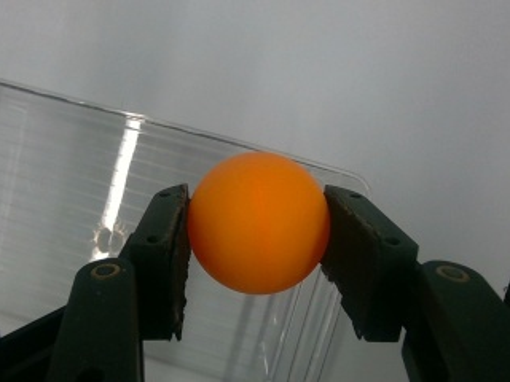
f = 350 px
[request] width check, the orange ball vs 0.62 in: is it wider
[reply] Yes
